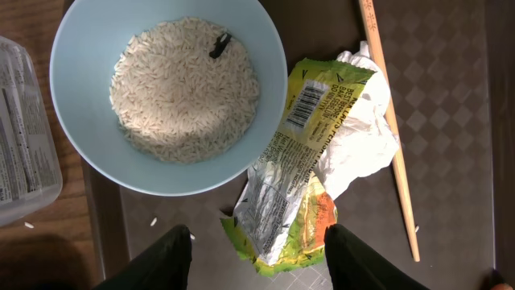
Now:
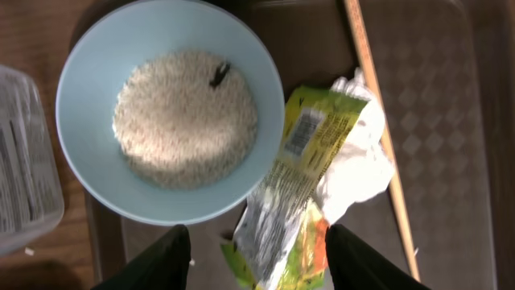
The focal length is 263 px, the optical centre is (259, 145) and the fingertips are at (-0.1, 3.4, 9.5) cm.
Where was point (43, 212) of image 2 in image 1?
[41, 184]
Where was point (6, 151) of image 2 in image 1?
[1, 121]
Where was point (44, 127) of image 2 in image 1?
[39, 99]
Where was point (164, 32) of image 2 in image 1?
out of view
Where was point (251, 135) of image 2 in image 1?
[252, 109]
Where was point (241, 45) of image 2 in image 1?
[242, 11]
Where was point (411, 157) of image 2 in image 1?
[415, 133]
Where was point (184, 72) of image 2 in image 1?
[183, 42]
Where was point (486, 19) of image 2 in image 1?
out of view
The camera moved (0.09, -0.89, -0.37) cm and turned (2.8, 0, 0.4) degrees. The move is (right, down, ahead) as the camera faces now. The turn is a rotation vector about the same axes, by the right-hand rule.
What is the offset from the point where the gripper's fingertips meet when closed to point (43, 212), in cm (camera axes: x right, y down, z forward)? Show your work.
Match in image 1: (41, 184)
Lens distortion: small
Without the rotation = (41, 184) rotated by (-2.8, 0, -0.4) degrees = (39, 199)
Shift in y = 199 - 212 = -13 px
Pixels from centre = 199 - 145 = 54 px
Depth = (focal length · move down - pixels from centre · move ahead) / shift = (263 · (-0.89) - 54 · (-0.37)) / (-13) = (-234.07 - (-19.98)) / (-13) = -214.09 / (-13) = 16.5 cm
Right of the camera ≈ -13.7 cm
Down from the camera ≈ 4.3 cm
From the fingertips = (right, down, depth) - fingertips = (-13.7, 4.3, 16.5) - (-0.1, 3.4, 9.5) = (-13.6, 0.9, 7.0) cm
Between the fingers? no
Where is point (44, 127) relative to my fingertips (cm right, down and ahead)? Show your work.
Match in image 1: (39, 99)
Lens distortion: small, but there's too little parallax to triangulate reliably
Depth ≈ 17.4 cm
Right of the camera ≈ -14.4 cm
Down from the camera ≈ -1.2 cm
From the fingertips = (right, down, depth) - fingertips = (-14.4, -1.2, 17.4) - (-0.1, 3.4, 9.5) = (-14.3, -4.6, 7.9) cm
Between the fingers? no
